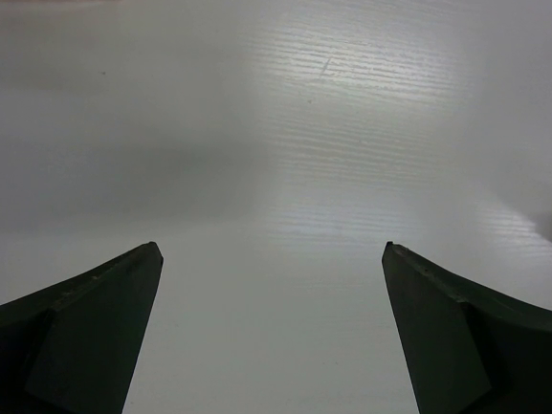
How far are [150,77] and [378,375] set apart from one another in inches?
12.52

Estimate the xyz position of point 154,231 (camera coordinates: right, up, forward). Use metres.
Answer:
(-0.080, -0.016, 0.249)

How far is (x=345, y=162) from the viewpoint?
0.830 feet

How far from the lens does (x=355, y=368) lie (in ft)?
1.118

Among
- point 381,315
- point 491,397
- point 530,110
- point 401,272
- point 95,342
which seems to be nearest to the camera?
point 491,397

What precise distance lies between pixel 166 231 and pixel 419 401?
0.186 metres

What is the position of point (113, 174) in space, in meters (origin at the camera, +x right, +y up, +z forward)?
(-0.098, 0.020, 0.229)

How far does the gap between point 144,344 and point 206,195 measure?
13.1 centimetres

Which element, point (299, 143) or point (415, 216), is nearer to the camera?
point (299, 143)

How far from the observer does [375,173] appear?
0.856 ft

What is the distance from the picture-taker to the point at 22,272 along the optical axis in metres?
0.244

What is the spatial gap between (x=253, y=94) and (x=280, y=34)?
0.037m

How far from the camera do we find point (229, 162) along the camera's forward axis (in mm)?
239

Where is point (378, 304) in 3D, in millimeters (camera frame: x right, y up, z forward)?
(86, -82, 313)

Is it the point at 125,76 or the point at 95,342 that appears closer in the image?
the point at 95,342

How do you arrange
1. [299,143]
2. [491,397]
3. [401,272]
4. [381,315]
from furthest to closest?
1. [381,315]
2. [299,143]
3. [401,272]
4. [491,397]

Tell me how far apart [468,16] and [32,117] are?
0.865 ft

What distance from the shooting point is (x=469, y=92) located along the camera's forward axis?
0.248 m

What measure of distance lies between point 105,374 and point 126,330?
0.016 meters

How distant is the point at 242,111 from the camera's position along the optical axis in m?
0.227

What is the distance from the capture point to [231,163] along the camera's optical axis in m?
0.239

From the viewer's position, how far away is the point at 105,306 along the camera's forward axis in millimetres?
107

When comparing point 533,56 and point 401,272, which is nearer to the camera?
point 401,272
